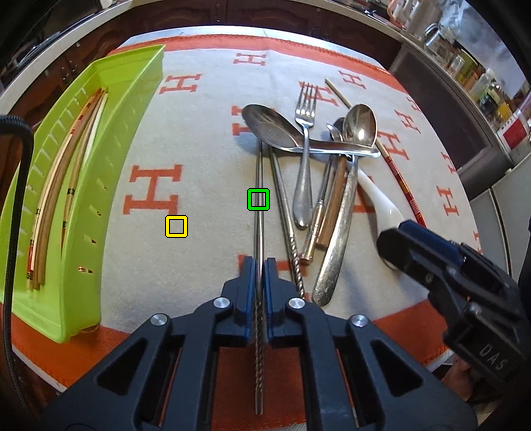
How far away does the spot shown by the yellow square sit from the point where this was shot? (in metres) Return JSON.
{"value_m": 0.134}
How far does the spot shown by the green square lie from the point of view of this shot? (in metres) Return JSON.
{"value_m": 0.151}
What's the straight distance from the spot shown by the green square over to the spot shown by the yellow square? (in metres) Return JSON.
{"value_m": 0.063}
